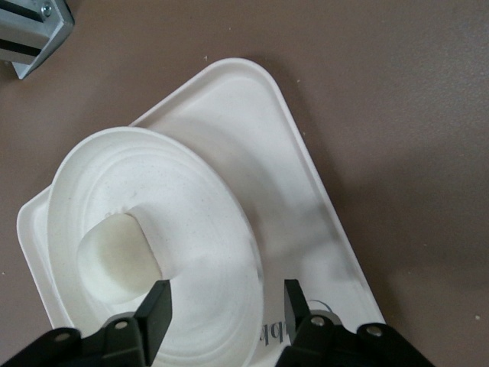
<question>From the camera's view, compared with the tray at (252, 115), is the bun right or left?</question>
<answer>left</answer>
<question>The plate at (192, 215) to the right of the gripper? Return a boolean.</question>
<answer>False</answer>
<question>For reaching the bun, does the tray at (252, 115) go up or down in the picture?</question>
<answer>down</answer>
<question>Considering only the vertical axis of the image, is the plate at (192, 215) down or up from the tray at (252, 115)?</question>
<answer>down</answer>
